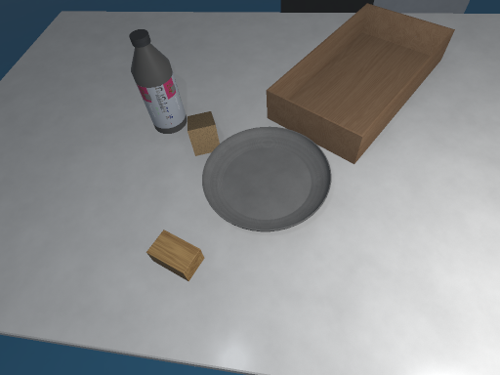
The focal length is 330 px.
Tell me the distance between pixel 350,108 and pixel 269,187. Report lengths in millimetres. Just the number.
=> 242
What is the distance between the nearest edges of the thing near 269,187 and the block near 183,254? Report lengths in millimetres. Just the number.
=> 60
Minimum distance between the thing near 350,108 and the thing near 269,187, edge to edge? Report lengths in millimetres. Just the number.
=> 15
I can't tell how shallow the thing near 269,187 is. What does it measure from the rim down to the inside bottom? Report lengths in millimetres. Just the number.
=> 22
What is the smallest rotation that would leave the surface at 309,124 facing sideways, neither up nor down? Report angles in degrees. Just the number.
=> 0
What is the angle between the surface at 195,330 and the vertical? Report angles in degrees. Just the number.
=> 90
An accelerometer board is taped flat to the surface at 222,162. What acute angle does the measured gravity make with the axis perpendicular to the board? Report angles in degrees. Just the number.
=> 24
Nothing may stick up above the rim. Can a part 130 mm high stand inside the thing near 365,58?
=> no
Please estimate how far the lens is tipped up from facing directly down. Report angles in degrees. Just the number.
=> 35
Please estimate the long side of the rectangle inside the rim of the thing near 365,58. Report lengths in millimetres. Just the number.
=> 356
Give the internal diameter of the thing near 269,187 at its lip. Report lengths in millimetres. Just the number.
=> 210
